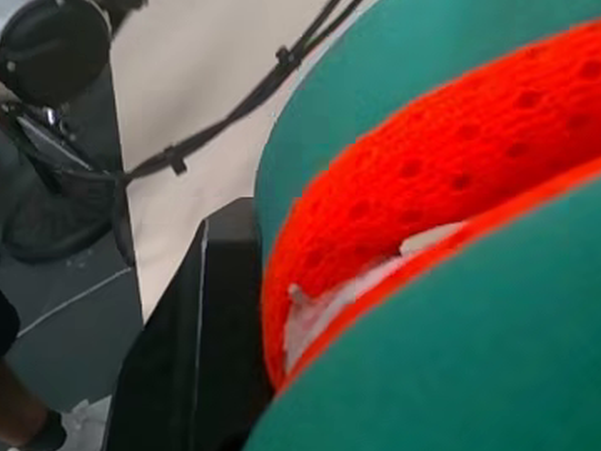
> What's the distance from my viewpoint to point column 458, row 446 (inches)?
2.0
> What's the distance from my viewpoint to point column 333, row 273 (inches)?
2.5
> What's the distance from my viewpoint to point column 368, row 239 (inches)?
2.4
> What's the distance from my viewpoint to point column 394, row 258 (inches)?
2.5
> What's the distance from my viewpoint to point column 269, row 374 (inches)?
2.5
